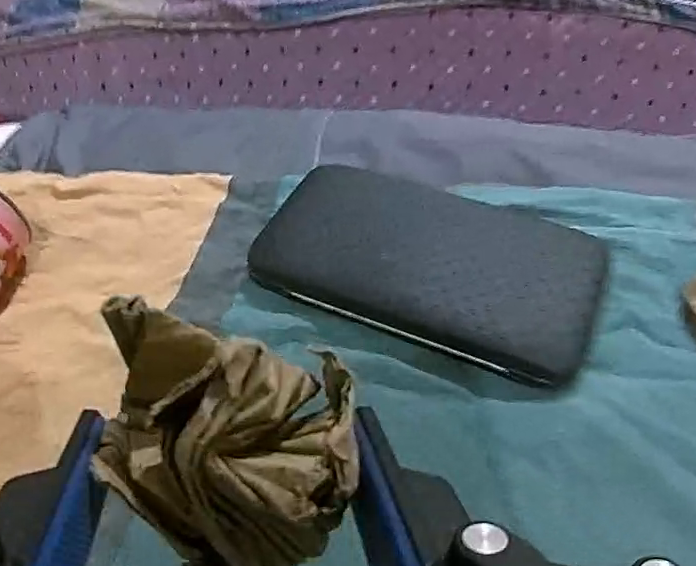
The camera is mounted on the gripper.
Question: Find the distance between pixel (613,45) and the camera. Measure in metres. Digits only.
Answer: 0.683

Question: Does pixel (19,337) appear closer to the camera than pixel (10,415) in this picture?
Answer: No

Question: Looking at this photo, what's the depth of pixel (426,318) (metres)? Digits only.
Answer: 0.242

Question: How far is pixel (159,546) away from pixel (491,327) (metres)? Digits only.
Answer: 0.145

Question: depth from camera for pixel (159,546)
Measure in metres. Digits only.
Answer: 0.188

